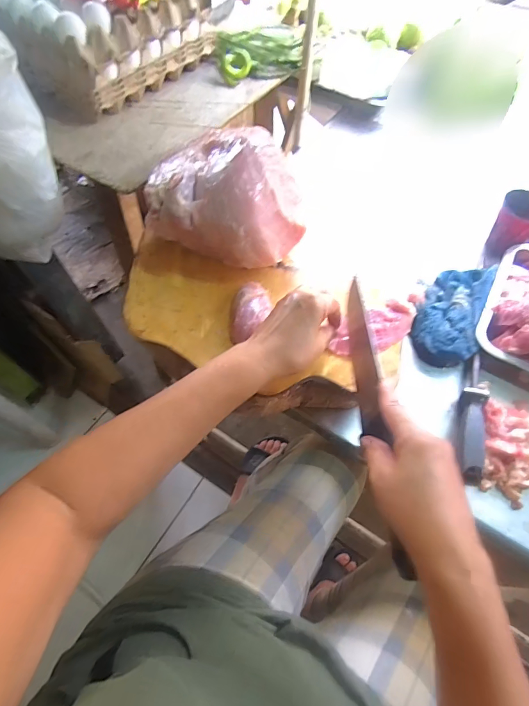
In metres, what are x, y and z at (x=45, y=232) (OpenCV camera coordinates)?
(-0.335, -0.185, 0.566)

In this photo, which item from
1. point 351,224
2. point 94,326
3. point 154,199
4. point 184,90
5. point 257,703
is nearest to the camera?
point 257,703

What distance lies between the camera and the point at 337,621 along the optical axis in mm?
508

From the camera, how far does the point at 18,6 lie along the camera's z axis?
1.712ft

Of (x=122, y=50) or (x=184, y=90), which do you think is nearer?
(x=122, y=50)

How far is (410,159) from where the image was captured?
2.838 ft

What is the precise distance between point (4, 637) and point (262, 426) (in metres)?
1.055

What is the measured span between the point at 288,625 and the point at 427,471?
0.264 meters

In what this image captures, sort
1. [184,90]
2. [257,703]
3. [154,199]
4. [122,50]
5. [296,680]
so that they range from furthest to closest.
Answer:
1. [184,90]
2. [122,50]
3. [154,199]
4. [296,680]
5. [257,703]

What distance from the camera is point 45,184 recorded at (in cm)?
51.8

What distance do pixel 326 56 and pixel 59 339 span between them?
0.947 m

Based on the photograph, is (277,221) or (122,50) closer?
(277,221)

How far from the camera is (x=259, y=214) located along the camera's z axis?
0.440 metres

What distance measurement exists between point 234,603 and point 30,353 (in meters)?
1.090

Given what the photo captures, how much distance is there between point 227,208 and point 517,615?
4.734 ft

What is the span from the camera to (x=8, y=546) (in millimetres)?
223

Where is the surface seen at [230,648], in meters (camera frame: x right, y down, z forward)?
(-0.031, 0.270, 0.338)

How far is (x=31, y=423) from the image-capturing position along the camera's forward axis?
3.193 ft

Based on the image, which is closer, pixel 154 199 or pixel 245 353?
pixel 245 353

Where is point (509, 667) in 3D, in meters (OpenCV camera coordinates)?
(0.161, 0.206, 0.242)

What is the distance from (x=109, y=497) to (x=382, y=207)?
2.581ft

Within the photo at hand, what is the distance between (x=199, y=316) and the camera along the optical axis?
1.573ft

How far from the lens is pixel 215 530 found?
1.533 ft
